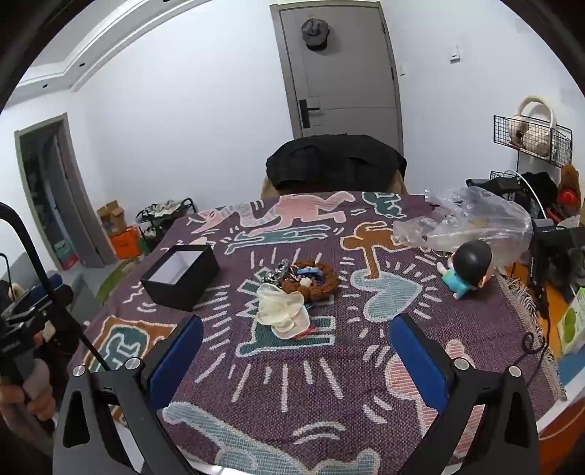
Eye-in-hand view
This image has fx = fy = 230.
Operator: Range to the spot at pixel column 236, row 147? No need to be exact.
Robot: About 1.69 m.
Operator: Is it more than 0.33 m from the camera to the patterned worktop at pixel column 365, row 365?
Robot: No.
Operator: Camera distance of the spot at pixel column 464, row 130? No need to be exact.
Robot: Somewhere near 0.74 m.
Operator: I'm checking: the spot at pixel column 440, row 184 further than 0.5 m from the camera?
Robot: Yes.
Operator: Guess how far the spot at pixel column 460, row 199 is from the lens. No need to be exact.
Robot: Roughly 0.38 m.
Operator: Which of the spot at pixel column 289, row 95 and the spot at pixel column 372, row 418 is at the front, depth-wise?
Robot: The spot at pixel column 372, row 418, by the look of it.
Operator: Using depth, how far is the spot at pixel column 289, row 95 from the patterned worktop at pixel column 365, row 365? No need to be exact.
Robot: Best guess: 1.80 m.
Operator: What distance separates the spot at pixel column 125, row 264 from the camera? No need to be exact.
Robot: The camera is 2.11 m from the spot at pixel column 125, row 264.
